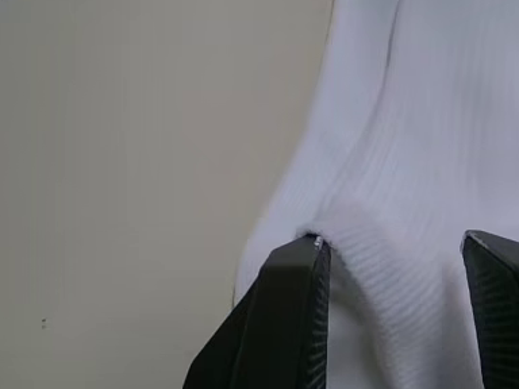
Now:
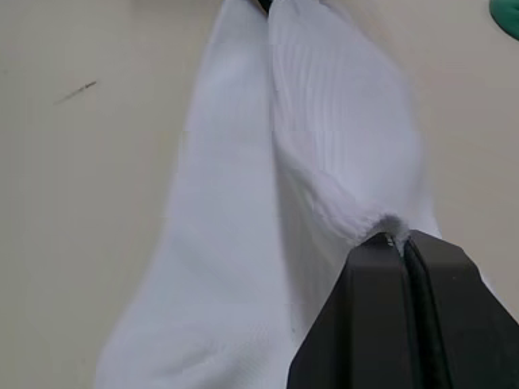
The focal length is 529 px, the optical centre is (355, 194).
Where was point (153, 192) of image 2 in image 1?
[309, 42]
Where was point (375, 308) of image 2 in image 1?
on the gripper
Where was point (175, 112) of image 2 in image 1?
out of view
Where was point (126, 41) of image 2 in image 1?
out of view
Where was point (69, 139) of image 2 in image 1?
out of view
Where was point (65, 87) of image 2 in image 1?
out of view
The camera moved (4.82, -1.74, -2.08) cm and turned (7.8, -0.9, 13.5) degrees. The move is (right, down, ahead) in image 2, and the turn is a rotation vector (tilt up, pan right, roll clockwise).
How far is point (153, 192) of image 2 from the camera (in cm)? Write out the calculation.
Same point in image 1: (309, 42)
Lens distortion: small
With the camera's turn undone = (309, 42) rotated by (-7.8, 0.9, -13.5) degrees = (294, 130)
Disparity in x = 294 - 153 = 141 px
Pixels from centre = 294 - 355 = -61 px
Depth = (focal length * move right - pixels from centre * move ahead) / disparity = (529 * 4.82 - (-61) * (-2.08)) / 141 = (2549.78 - 126.88) / 141 = 2422.9 / 141 = 17.2 cm
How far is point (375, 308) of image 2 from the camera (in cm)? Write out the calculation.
Same point in image 1: it moves with the camera, so can't triangulate
Depth ≈ 6.8 cm
